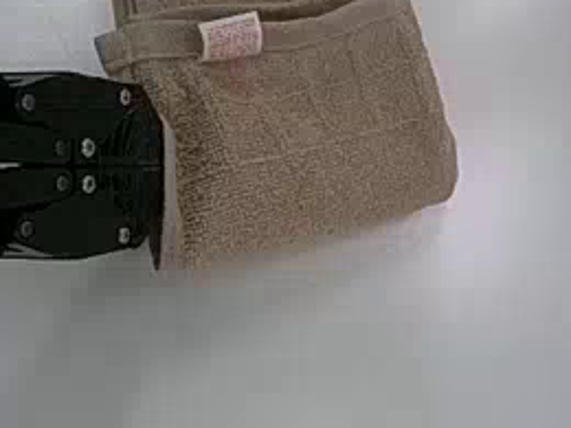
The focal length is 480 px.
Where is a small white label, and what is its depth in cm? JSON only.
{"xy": [233, 36], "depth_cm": 23.9}
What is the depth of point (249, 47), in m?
0.245
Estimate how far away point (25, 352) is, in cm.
18.0
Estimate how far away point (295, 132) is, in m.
0.244
